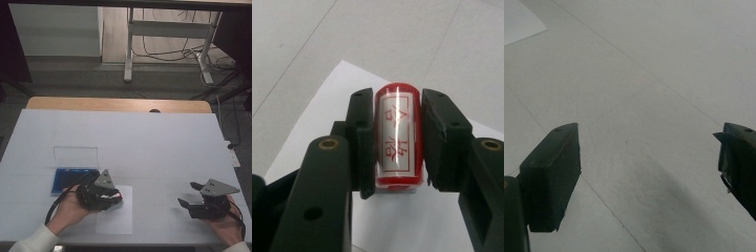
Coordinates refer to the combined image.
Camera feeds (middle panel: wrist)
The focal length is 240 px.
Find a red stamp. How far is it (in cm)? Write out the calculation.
Position in the image: (398, 134)
Opposite edges: (397, 83), (399, 190)
Size in pixels = √((399 − 397)² + (190 − 83)²) = 107 px
True size ≈ 4.8 cm
Distance = focal length × true size ÷ size in pixels = 240 × 4.8 ÷ 107 = 10.8 cm
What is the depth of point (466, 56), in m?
0.182
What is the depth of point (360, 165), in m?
0.089
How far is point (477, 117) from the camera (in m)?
0.166
